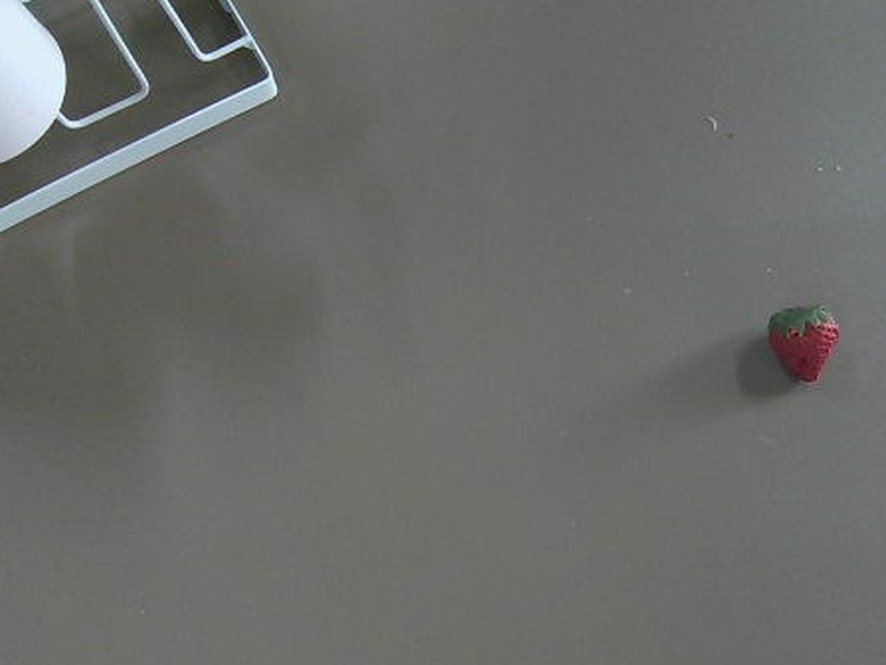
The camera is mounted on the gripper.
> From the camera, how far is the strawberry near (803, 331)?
I'd estimate 0.432 m.
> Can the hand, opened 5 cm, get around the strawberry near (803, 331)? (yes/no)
Yes
